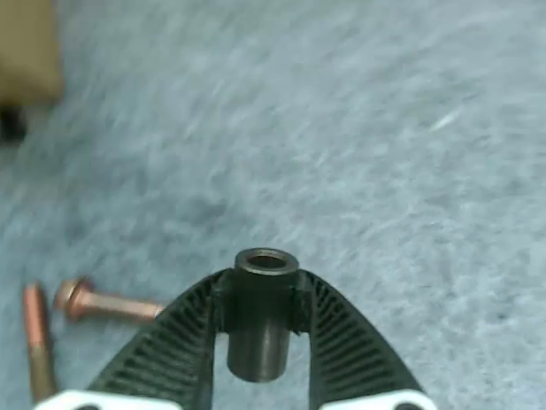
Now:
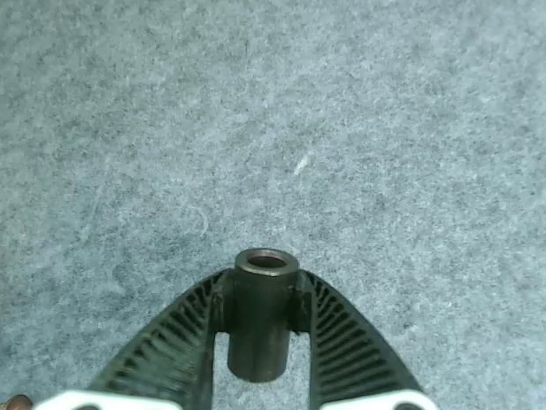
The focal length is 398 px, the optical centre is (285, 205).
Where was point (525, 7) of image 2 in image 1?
out of view
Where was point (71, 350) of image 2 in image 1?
[148, 245]
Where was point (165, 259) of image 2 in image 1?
[268, 181]
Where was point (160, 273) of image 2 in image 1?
[259, 194]
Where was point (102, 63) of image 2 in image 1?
out of view
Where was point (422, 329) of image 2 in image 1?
[519, 325]
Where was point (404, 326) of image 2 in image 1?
[502, 316]
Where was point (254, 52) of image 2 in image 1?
out of view
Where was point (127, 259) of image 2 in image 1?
[228, 171]
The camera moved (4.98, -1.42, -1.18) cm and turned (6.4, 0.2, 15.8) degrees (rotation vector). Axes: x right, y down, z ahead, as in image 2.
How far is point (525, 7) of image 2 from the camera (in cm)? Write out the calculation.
Same point in image 1: out of view, so can't triangulate
Depth by eye ≈ 18.8 cm
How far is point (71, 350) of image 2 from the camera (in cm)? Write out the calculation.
Same point in image 1: (148, 245)
Lens distortion: small
Without the rotation = (148, 245) rotated by (-6.4, -0.2, -15.8) degrees = (166, 327)
Parallax in x = 166 - 71 = 95 px
Pixels from centre = 166 - 285 = -119 px
Depth = (focal length · move right - pixels from centre · move ahead) / parallax = (398 · 4.98 - (-119) · (-1.18)) / 95 = (1982.04 - 140.42) / 95 = 1841.62 / 95 = 19.4 cm
